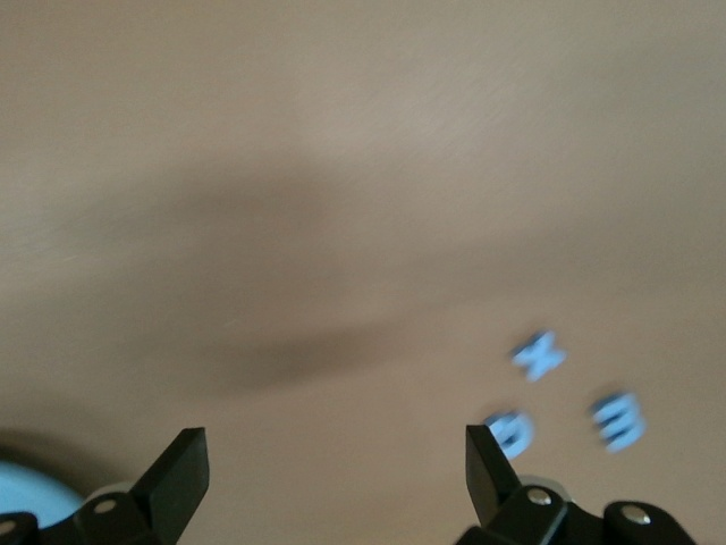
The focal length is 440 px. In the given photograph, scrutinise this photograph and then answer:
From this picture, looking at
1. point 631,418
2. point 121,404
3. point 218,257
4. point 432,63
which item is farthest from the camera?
point 631,418

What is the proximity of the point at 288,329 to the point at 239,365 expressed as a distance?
1.53 inches

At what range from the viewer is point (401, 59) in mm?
234

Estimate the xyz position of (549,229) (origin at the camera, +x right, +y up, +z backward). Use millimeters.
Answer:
(111, 27, -264)

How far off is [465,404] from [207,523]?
198 millimetres

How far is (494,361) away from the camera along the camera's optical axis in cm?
28.5

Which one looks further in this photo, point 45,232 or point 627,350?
point 627,350

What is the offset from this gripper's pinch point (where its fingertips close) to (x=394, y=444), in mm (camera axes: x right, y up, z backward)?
(30, -55, -133)

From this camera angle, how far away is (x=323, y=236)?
0.26 meters

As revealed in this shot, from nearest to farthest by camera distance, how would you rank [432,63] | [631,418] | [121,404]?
[432,63]
[121,404]
[631,418]

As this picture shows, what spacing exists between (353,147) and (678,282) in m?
0.22

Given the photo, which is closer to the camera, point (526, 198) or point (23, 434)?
point (526, 198)

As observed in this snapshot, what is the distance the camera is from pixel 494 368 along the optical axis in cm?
28.6

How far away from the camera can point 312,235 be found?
256mm

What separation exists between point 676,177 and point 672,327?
98 mm

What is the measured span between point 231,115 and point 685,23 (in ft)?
0.83

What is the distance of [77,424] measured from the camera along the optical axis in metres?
0.28

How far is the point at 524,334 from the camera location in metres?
0.28

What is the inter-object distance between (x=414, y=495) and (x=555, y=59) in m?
0.29

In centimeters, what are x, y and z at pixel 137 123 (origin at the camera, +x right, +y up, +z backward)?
(-12.3, 8.2, -23.5)

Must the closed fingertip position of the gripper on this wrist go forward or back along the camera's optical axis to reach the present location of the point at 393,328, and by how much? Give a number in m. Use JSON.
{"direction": "forward", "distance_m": 0.111}

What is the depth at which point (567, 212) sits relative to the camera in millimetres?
262

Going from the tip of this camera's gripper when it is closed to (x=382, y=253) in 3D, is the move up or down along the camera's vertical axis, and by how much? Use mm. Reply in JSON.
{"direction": "up", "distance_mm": 72}

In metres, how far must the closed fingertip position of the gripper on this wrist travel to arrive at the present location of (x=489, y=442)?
0.06

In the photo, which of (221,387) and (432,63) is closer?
(432,63)

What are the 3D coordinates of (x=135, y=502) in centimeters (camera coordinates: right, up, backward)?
(-5.8, -5.7, -10.9)

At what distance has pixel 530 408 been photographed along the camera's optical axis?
296 mm
